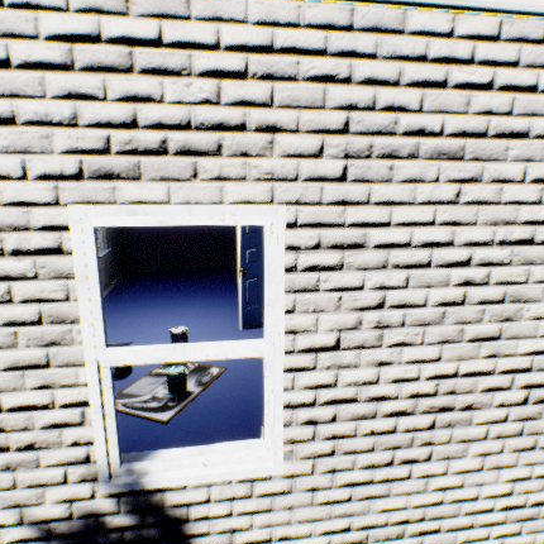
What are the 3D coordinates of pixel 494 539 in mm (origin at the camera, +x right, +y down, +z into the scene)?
(1575, 1898, 2811)

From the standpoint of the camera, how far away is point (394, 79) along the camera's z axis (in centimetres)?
201

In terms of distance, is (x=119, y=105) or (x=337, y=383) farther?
(x=337, y=383)

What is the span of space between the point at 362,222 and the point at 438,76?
32.1 inches

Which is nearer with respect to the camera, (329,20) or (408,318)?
(329,20)

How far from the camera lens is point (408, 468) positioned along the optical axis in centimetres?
257

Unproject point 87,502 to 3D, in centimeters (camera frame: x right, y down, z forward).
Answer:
(-104, 131, 230)

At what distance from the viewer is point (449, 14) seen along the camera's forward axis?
1.98 meters

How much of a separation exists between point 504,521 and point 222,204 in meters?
2.91

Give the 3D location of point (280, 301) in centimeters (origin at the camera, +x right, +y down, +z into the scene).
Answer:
(5, 16, 218)

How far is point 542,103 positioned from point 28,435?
128 inches

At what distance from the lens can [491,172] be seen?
7.20 feet

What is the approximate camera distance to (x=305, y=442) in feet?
7.92

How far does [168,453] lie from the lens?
256 cm

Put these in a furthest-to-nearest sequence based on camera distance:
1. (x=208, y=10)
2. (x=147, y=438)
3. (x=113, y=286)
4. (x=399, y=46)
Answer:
1. (x=113, y=286)
2. (x=147, y=438)
3. (x=399, y=46)
4. (x=208, y=10)

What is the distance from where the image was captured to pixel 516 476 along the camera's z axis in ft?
8.89

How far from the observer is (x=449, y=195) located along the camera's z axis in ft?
7.19

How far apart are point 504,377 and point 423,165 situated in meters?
1.45

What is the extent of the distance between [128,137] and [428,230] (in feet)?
5.29

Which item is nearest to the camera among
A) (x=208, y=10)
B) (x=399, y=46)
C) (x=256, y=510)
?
(x=208, y=10)

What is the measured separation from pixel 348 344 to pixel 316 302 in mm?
323

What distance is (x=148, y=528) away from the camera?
240 cm

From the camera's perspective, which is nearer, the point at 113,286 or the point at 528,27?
the point at 528,27
